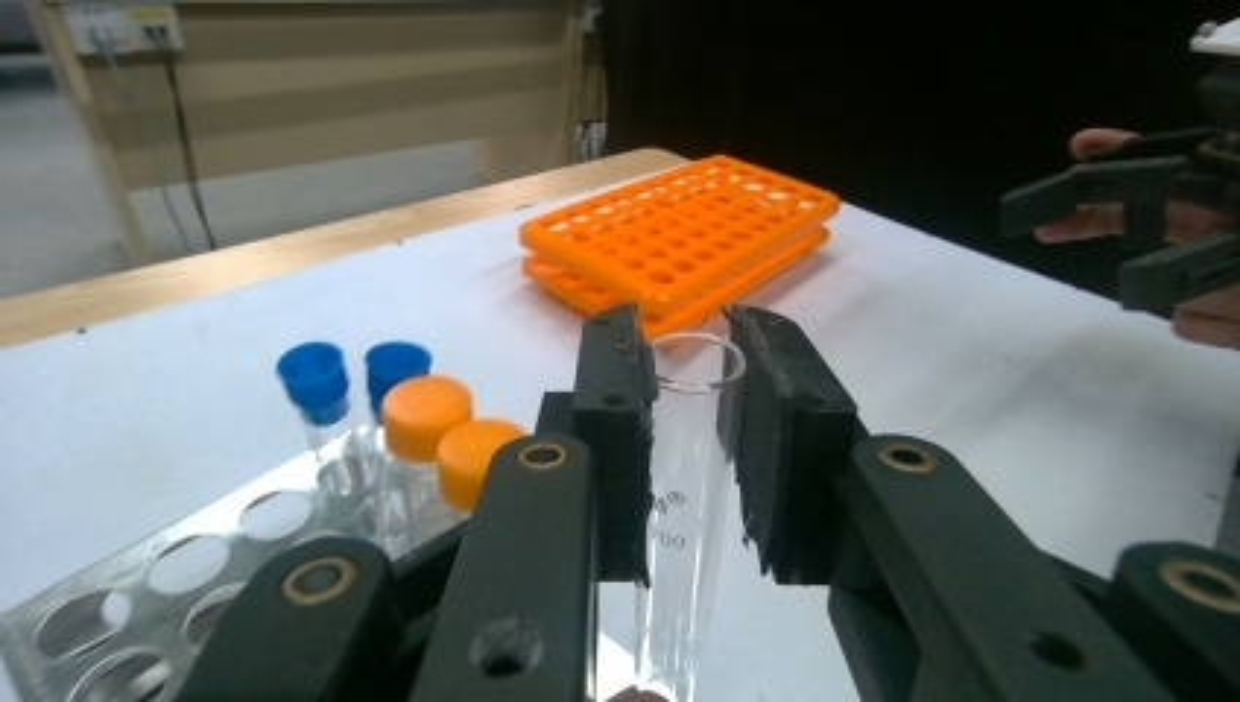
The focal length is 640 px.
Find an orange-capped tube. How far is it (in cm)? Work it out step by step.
Pixel: (472, 446)
Edges: (443, 496), (492, 420)
Apparent size = sqrt((492 - 443)^2 + (496 - 420)^2) = 90 px
Physical size ≈ 2.0 cm
Distance from the camera = focal length * physical size / apparent size = 640 * 2.0 / 90 = 14.2 cm
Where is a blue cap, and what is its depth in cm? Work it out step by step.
Pixel: (311, 361)
Edges: (312, 343), (312, 422)
Apparent size = 422 - 343 = 79 px
Physical size ≈ 2.1 cm
Distance from the camera = focal length * physical size / apparent size = 640 * 2.1 / 79 = 17.0 cm
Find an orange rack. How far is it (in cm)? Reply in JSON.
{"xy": [674, 241], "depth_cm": 42.1}
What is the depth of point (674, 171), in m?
0.523
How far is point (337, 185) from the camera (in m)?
2.146
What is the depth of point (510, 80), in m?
1.770
